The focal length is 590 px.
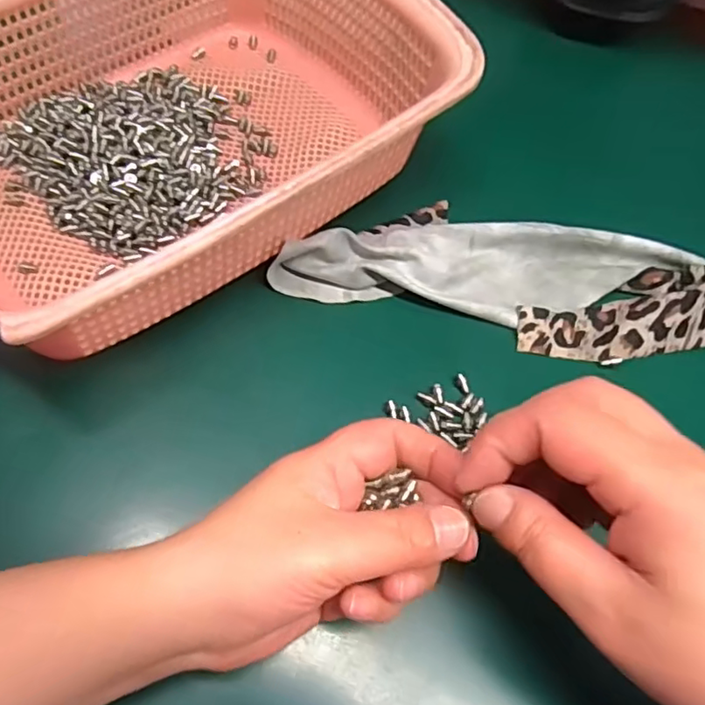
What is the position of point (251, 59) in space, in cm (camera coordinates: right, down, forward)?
(-7.1, -19.8, 40.2)

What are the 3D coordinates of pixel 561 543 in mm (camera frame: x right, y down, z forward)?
(65, 61, 199)

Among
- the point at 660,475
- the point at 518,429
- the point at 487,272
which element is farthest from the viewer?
the point at 487,272

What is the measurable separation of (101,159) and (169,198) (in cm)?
4.4

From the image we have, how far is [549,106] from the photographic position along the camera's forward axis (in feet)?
1.71

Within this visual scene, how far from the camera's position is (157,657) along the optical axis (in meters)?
0.19

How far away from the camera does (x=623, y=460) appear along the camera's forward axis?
0.622 ft

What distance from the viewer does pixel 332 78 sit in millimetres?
390

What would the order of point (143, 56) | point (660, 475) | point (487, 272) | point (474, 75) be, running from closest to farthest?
point (660, 475) < point (474, 75) < point (487, 272) < point (143, 56)

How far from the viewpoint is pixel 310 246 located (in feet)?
1.01

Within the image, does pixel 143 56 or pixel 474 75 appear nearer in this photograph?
pixel 474 75

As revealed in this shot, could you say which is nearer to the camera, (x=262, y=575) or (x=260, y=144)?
(x=262, y=575)

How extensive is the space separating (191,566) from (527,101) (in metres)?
0.47

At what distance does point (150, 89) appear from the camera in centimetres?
36.8

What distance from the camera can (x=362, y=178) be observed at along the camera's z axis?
0.32 meters

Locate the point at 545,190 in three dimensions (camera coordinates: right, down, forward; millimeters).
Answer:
(165, -143, 565)

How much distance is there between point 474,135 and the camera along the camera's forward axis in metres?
0.53

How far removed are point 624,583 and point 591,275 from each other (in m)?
0.20

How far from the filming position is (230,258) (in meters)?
0.28

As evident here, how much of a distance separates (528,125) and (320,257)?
0.30 metres

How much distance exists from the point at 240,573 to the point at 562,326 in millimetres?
222

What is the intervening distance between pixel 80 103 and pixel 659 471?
357mm

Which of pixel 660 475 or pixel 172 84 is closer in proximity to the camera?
pixel 660 475
